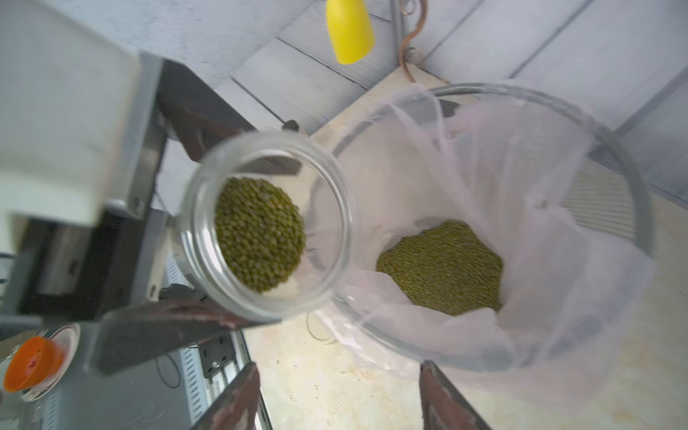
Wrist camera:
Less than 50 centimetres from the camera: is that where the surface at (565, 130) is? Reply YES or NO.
YES
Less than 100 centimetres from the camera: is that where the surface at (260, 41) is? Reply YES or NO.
YES
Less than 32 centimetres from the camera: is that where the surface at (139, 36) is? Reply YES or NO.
NO
